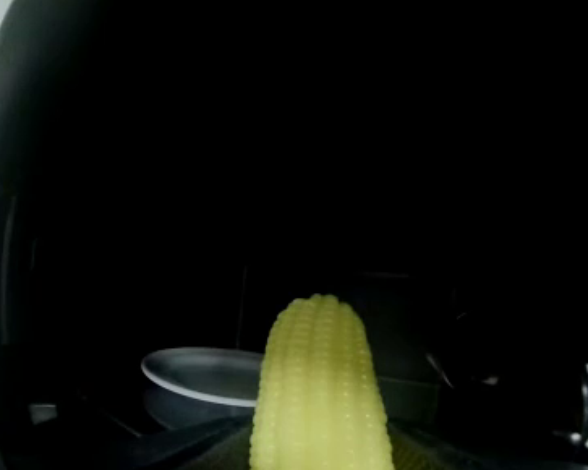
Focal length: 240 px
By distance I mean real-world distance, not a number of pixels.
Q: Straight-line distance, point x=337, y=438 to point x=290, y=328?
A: About 4.8 cm.
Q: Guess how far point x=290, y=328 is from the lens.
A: Roughly 9.7 cm.
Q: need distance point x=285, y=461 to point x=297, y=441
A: It comes to 0.7 cm.
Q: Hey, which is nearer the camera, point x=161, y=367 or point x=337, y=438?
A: Point x=337, y=438 is the nearer one.
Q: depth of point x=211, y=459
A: It's about 5.1 cm away.
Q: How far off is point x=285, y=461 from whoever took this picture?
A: Approximately 5.6 cm.
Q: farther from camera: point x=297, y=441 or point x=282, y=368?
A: I think point x=282, y=368.
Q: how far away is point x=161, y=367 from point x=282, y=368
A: My estimate is 17.5 cm.
